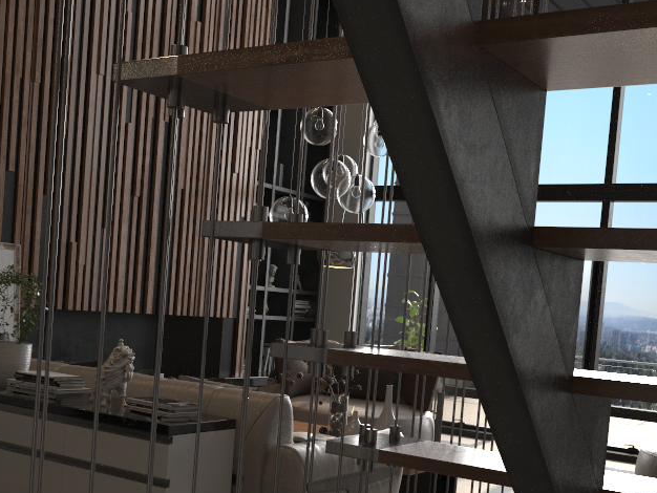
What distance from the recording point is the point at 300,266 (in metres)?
10.2

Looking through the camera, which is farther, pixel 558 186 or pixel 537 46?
pixel 558 186

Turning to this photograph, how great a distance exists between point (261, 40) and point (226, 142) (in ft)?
3.60

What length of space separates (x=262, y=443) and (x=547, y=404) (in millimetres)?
2352

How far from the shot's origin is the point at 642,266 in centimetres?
854

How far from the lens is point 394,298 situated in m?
9.91

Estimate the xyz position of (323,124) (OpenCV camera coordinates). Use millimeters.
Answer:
(-32, -755, 5882)

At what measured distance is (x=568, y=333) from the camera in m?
1.49

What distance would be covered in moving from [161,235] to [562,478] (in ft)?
21.5

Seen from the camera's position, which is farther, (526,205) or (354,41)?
(526,205)

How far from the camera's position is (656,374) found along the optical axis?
8.36 metres

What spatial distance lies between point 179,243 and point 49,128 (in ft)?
5.37

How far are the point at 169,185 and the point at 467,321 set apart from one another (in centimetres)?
53

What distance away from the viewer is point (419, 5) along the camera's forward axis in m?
1.02

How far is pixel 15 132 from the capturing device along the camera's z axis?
6.53 m

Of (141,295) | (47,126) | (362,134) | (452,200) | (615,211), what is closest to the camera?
(452,200)

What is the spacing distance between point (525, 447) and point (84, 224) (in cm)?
604

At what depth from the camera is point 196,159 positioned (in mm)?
8127

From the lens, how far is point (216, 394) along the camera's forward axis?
12.5ft

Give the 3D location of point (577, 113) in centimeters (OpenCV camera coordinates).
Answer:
(237, -125, 903)

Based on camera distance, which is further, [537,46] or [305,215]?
[305,215]

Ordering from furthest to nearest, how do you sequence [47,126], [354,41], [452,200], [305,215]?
[47,126] → [305,215] → [452,200] → [354,41]

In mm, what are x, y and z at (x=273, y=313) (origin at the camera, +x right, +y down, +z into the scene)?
(-591, 717, 9823)
